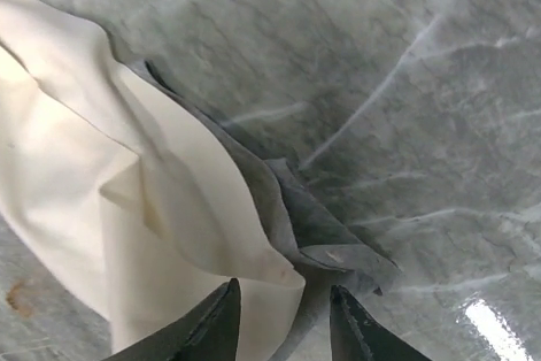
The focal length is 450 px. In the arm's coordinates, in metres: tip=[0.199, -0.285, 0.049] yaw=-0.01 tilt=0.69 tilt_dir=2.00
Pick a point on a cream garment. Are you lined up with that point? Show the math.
Cream garment: pixel (126, 198)
Going straight down, the gripper lands at: (306, 275)
Offset right in the picture ≈ -0.062 m
Offset up in the picture ≈ 0.028 m
Picture right, in the arm's axes = (cos(yaw), sin(yaw)) = (cos(-0.01), sin(-0.01)) = (1.000, -0.010)
Picture up, in the arm's axes = (-sin(yaw), cos(yaw)) = (0.010, 1.000)
Move = offset right × picture right + offset up × picture up = -0.062 × (1.000, -0.010) + 0.028 × (0.010, 1.000) = (-0.062, 0.029) m
Goal = tip + move = (0.199, -0.285) + (-0.062, 0.029) = (0.137, -0.256) m
Length of the move = √((-0.062)² + 0.029²) = 0.068 m
Lined up (within 0.02 m)? 0.068 ≥ 0.02, so no
